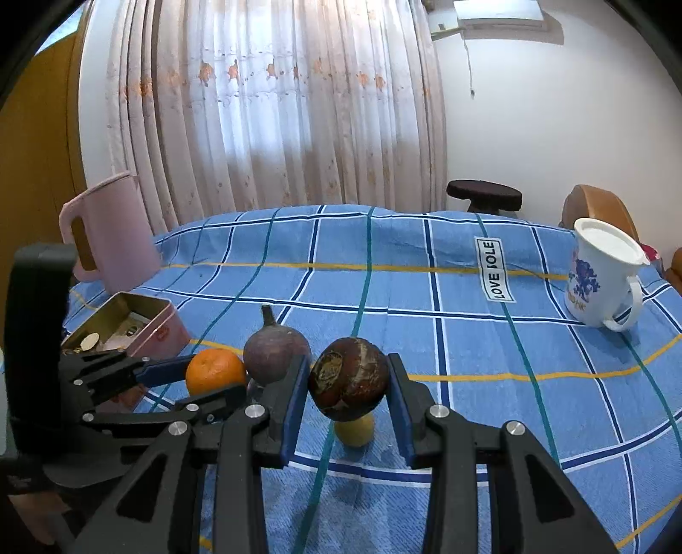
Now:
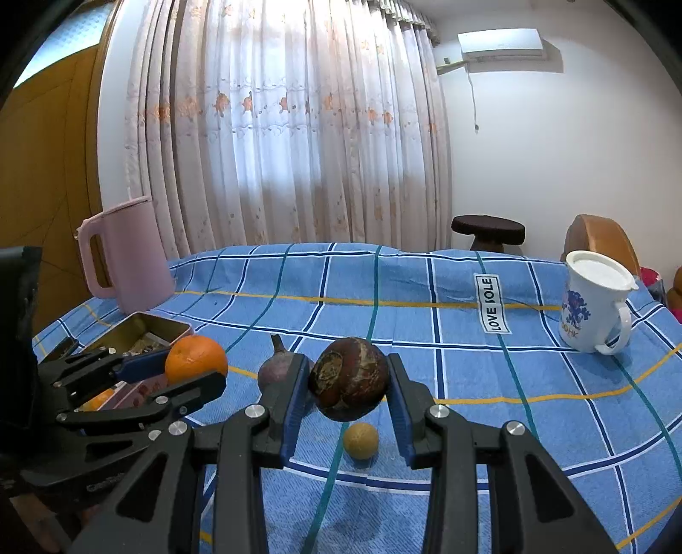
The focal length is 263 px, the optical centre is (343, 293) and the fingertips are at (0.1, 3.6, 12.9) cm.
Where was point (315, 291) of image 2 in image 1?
[304, 256]
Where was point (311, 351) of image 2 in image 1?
[300, 322]
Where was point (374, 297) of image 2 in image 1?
[367, 261]
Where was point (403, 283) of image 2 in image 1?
[398, 246]
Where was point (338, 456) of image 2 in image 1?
[329, 442]
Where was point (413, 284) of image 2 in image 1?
[409, 247]
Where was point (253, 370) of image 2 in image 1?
[239, 345]
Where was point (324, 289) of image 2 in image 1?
[314, 255]
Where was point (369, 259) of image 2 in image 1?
[361, 221]
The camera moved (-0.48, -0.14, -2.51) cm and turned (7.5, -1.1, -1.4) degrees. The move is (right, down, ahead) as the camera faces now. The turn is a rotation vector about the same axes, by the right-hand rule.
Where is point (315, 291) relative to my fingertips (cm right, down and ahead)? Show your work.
Match in image 1: (304, 256)
Lens distortion: small
With the camera's turn undone = (304, 256) rotated by (-7.5, 1.1, 1.4) degrees = (310, 290)
Shift in x = 310 - 315 = -5 px, too small to triangulate
Estimated depth ≈ 38.2 cm
Right of the camera = (x - centre x) · depth / focal length = (315 - 343) · 38.2 / 263 = -4.1 cm
Down from the camera = (y - centre y) · depth / focal length = (291 - 293) · 38.2 / 263 = -0.3 cm
Offset = (right, down, depth) - fingertips = (-4.1, -0.3, 38.2) - (0.1, 3.6, 12.9) = (-4.2, -3.9, 25.3) cm
Between the fingers? no
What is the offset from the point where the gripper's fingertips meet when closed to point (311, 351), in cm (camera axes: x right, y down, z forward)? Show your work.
Match in image 1: (300, 322)
Lens distortion: small
With the camera's turn undone = (300, 322) rotated by (-7.5, 1.1, 1.4) degrees = (303, 356)
Shift in x = 303 - 311 = -8 px, too small to triangulate
Estimated depth ≈ 27.4 cm
Right of the camera ≈ -3.5 cm
Down from the camera ≈ 6.2 cm
Offset = (right, down, depth) - fingertips = (-3.5, 6.2, 27.4) - (0.1, 3.6, 12.9) = (-3.6, 2.6, 14.5) cm
Between the fingers? no
